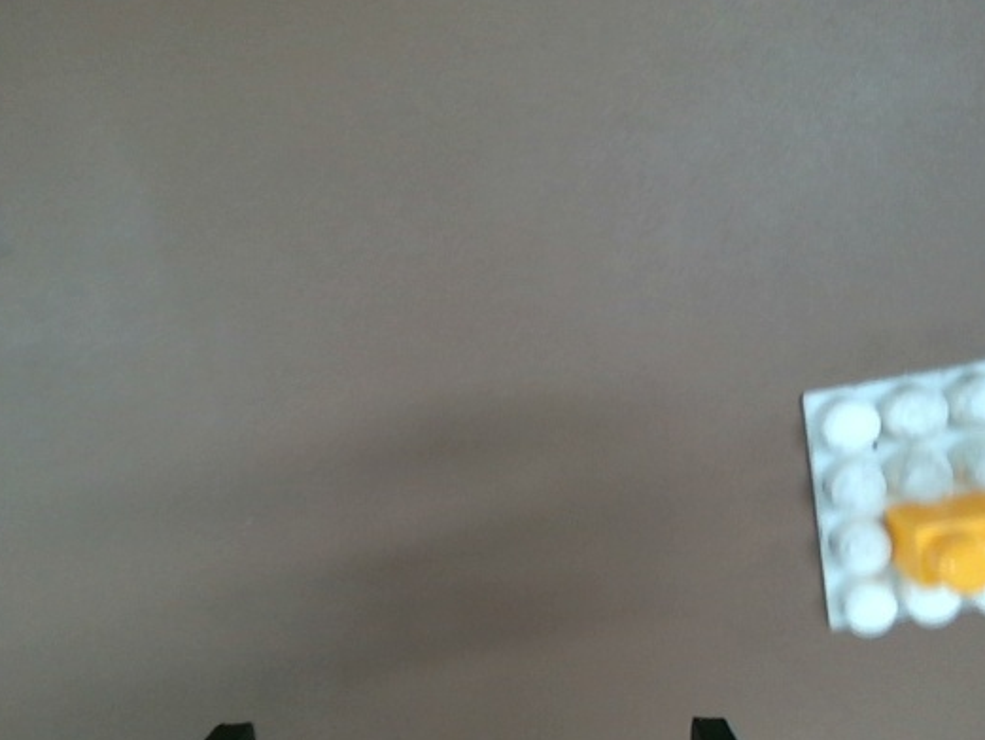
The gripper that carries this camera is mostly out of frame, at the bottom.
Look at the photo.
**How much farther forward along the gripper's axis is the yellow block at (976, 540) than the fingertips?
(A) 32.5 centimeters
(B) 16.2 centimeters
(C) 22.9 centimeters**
B

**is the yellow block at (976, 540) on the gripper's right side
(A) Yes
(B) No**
A

